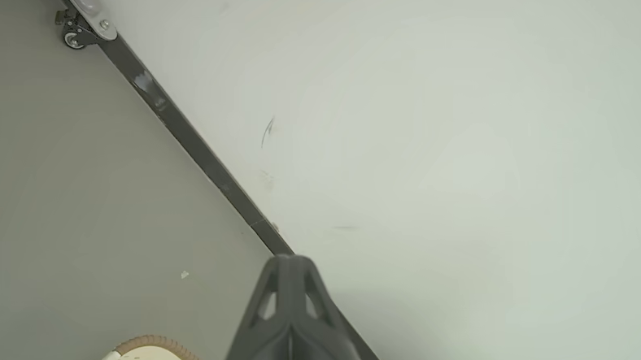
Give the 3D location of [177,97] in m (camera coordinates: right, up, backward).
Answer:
(-0.280, 0.161, -0.791)

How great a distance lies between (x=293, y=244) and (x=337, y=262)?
117mm

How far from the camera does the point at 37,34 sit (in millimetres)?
636

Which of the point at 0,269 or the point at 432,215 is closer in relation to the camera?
the point at 0,269

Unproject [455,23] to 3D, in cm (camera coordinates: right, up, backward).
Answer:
(20.3, 23.3, -64.1)

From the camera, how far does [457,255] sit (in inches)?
33.97

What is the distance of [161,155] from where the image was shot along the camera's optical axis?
76.9 centimetres

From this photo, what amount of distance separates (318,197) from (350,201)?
0.224ft

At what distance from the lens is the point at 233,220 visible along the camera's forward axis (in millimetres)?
887

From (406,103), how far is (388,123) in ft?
0.15

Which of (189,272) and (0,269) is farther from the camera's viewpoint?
(189,272)

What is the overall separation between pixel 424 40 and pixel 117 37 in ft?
1.77

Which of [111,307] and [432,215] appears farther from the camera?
[432,215]

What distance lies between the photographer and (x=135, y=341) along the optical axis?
0.37 m

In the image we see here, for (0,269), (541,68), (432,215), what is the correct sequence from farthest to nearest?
(432,215), (541,68), (0,269)

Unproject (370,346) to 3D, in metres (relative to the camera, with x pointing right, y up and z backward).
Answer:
(0.147, -0.479, -1.094)

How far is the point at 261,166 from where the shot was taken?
2.769ft

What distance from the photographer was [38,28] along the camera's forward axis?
642 mm

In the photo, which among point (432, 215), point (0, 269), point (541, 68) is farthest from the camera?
point (432, 215)

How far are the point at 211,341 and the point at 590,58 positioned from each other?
2.479ft

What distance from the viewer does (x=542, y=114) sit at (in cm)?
67.7

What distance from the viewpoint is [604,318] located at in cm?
86.2

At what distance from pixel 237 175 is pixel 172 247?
23.6 cm
